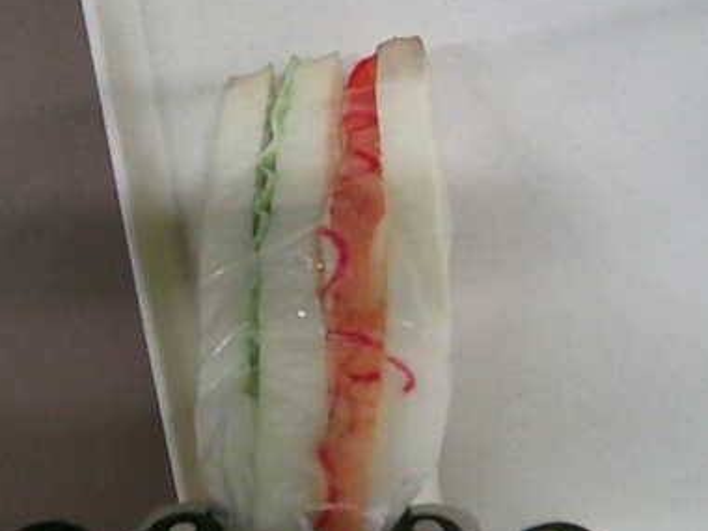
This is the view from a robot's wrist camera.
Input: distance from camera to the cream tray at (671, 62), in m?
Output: 0.181 m
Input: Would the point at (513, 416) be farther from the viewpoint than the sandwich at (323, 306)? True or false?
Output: true
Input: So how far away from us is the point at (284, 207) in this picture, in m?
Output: 0.151 m
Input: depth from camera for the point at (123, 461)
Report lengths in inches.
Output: 8.5 in
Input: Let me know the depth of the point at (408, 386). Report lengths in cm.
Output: 13.0 cm
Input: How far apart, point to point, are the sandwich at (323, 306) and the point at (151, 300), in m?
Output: 0.080 m
